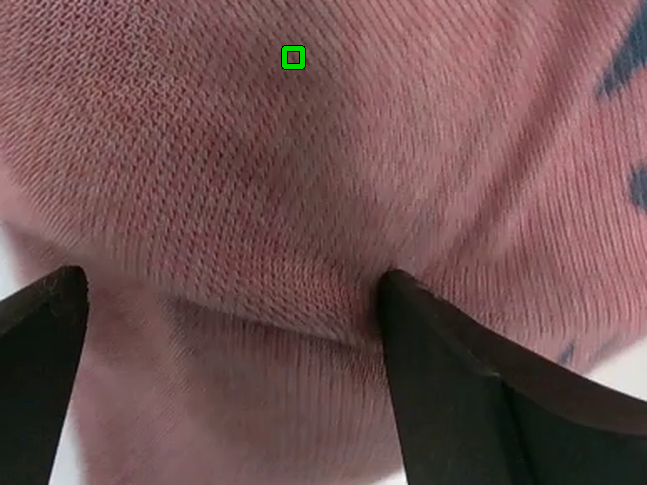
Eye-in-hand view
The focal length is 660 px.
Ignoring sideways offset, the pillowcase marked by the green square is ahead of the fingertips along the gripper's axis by 2.2 cm.
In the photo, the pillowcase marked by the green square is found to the right of the gripper.
